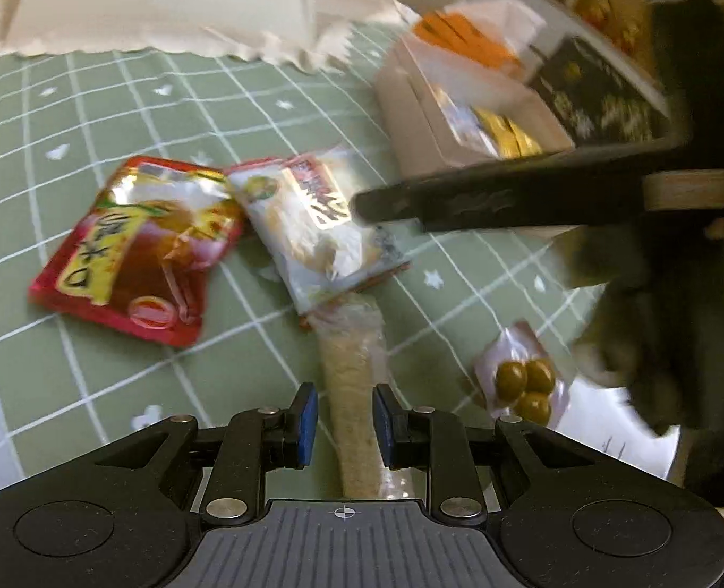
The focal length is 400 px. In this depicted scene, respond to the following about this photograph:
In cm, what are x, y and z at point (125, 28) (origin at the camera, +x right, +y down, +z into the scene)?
(-23.6, -27.2, 28.2)

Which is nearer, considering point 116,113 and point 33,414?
point 33,414

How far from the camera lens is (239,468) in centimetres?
7.0

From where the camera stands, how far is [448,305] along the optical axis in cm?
25.6

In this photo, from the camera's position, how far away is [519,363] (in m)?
0.242

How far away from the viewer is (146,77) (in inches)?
10.67

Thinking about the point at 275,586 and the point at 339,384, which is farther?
the point at 339,384

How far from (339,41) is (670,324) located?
456 mm

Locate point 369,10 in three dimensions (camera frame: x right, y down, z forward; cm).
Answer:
(1.9, -47.5, 54.3)

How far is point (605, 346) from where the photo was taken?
0.134m

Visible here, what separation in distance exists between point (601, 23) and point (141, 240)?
1596mm

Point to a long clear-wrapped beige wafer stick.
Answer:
[350, 382]

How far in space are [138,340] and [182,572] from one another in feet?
0.500

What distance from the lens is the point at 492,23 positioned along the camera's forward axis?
444 mm

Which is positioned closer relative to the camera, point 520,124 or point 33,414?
point 33,414

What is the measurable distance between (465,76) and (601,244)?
34.0cm

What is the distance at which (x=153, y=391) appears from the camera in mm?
161

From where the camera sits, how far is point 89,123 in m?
0.224
